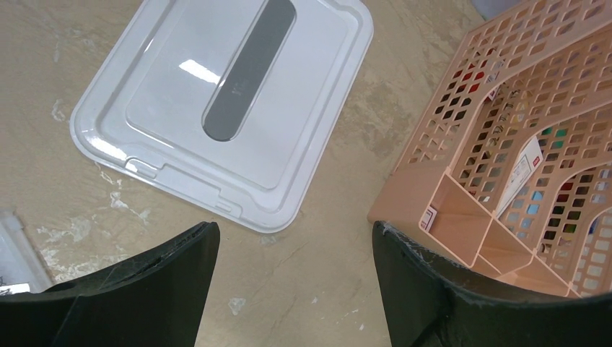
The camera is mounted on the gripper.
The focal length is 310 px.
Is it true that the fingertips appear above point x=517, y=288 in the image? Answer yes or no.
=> Yes.
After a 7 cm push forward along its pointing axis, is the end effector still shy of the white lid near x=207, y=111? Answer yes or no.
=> Yes
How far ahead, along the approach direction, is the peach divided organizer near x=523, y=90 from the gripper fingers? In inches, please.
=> Estimated 10.8 in.
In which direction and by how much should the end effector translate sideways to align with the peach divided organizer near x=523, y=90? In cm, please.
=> Close to 28.8 cm to the right.
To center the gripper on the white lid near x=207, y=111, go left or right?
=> Left, as far as I can tell.
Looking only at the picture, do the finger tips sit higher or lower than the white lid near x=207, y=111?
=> In the picture, the finger tips appear lower than the white lid near x=207, y=111.
